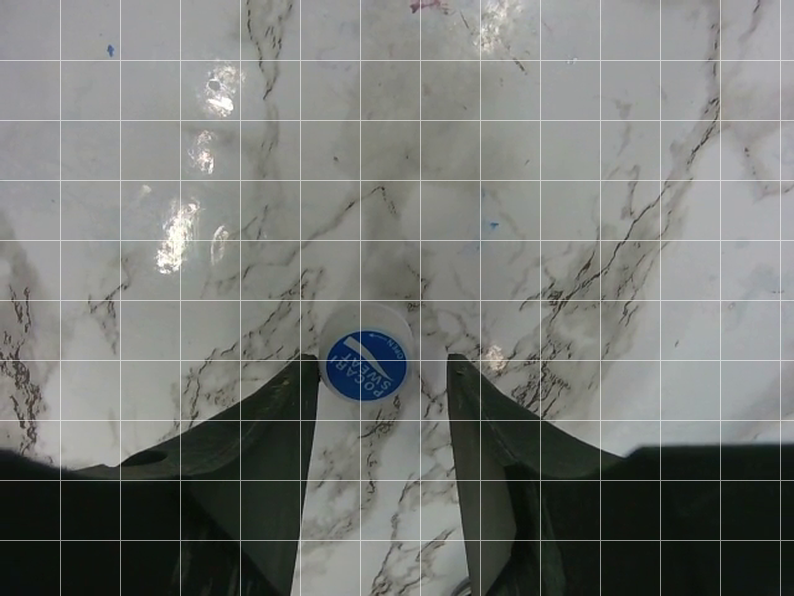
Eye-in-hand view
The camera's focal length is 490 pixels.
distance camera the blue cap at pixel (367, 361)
5.8in

